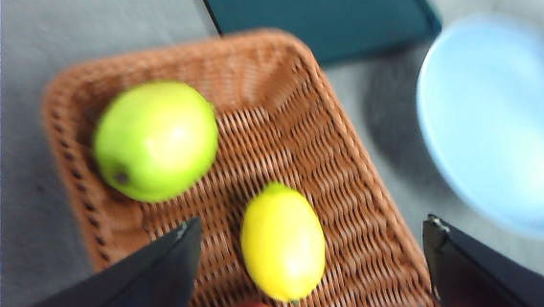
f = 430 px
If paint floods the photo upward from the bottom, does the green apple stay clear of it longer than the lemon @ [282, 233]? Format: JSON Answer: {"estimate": "yes"}
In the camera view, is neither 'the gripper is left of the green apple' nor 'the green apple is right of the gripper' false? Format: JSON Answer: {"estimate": "no"}
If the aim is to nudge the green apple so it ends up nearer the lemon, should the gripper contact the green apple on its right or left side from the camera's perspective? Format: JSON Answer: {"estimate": "left"}
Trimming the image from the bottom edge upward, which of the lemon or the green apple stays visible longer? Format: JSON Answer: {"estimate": "the green apple"}
